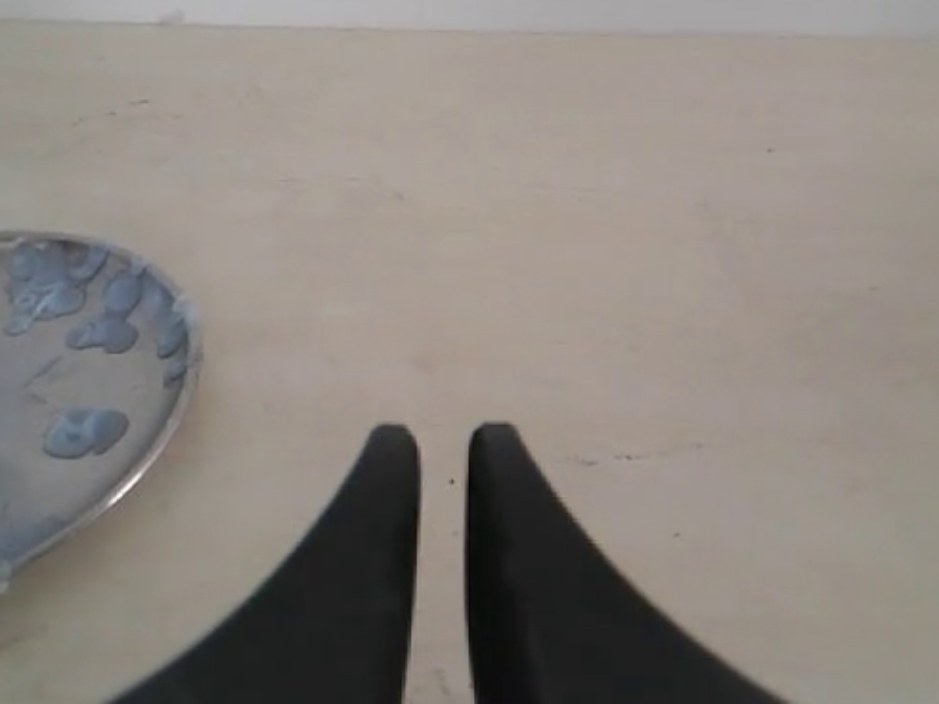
<question>Please report the distance between the lens and the plate located at (0, 414). Answer in m. Tell me briefly.</question>
<answer>About 0.367 meters from the camera.</answer>
<question>Must the jaws be moved left so they line up with the plate located at (0, 414)? (Y/N)</question>
<answer>Y.</answer>
